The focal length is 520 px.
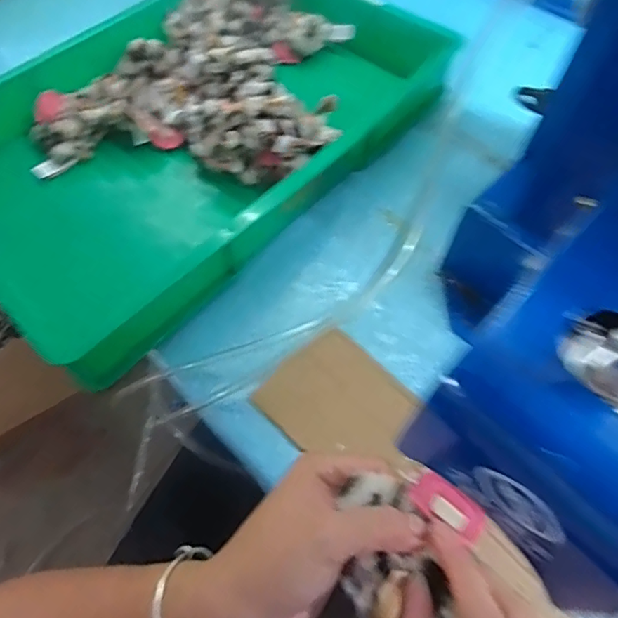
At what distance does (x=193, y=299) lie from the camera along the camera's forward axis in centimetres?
49.0

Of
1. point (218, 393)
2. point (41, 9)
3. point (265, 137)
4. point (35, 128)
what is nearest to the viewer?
point (218, 393)

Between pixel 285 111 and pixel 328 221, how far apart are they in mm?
128

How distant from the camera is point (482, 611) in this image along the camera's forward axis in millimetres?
272

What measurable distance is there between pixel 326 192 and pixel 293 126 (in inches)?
3.66

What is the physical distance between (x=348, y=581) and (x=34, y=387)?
83.2 centimetres

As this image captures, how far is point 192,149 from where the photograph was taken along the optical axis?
0.562 metres

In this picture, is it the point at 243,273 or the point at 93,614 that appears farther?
the point at 243,273

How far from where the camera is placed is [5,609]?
37.2cm

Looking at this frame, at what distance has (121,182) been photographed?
1.894 ft

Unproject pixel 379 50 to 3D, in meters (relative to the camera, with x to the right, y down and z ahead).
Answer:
(0.097, -0.361, 0.671)

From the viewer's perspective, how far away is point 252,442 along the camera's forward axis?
0.457 m

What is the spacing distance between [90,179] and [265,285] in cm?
25.1

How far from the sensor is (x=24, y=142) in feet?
1.911

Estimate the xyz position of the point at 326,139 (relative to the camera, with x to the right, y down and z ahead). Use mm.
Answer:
(17, -174, 500)

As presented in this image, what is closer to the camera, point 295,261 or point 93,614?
point 93,614

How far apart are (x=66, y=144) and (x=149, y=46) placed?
0.507 ft

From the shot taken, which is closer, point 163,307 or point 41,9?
point 163,307

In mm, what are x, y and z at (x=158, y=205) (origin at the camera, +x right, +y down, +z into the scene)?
(-172, -121, 566)

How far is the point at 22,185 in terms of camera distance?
0.547 metres

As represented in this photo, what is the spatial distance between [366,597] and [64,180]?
1.680ft

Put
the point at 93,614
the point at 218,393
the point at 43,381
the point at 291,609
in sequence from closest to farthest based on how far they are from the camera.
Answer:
the point at 291,609 < the point at 93,614 < the point at 218,393 < the point at 43,381

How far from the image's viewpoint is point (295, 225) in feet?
1.803
